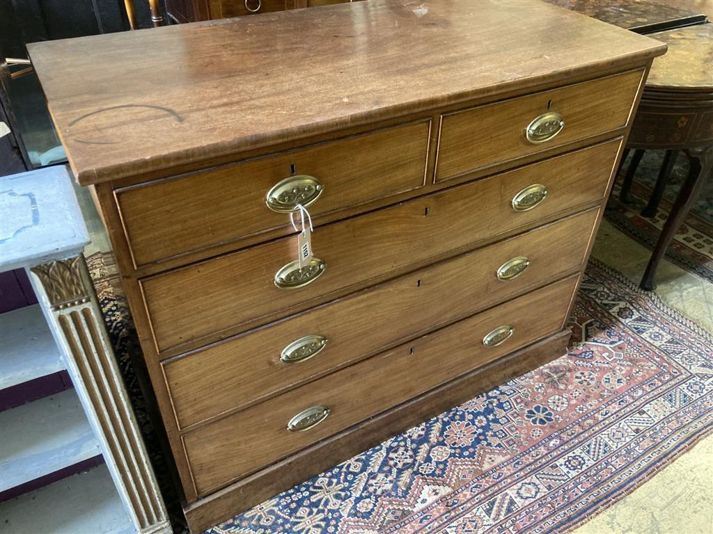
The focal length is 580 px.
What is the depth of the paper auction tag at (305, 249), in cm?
104.2
